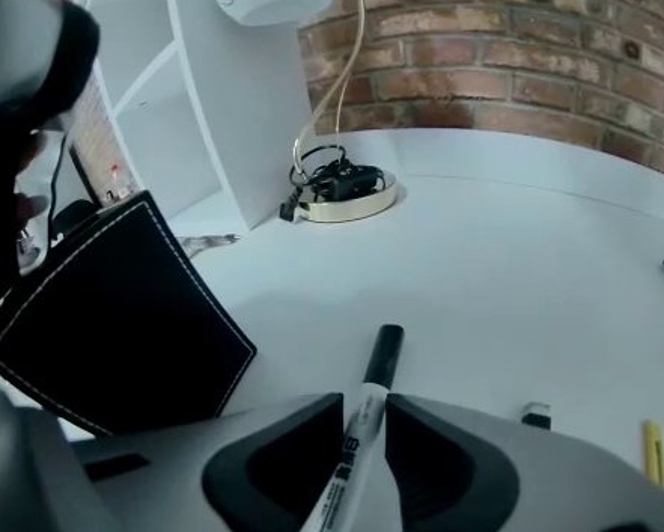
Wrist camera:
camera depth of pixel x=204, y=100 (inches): 8.4
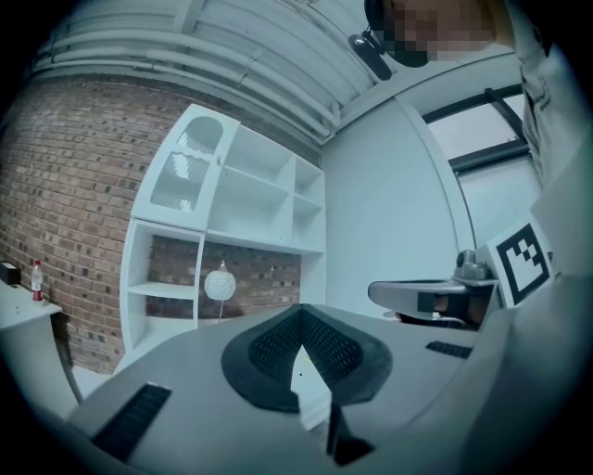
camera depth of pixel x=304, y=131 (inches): 49.6
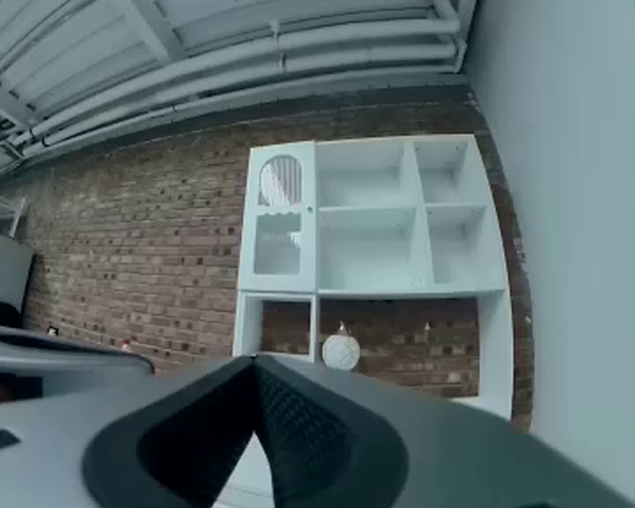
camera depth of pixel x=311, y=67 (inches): 50.7
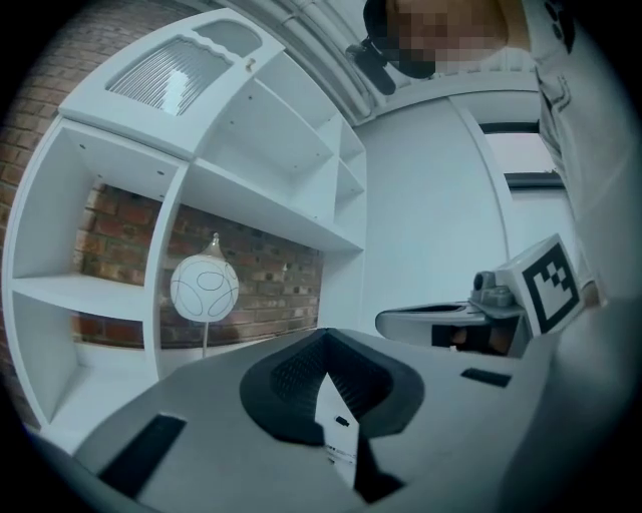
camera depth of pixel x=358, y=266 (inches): 27.7
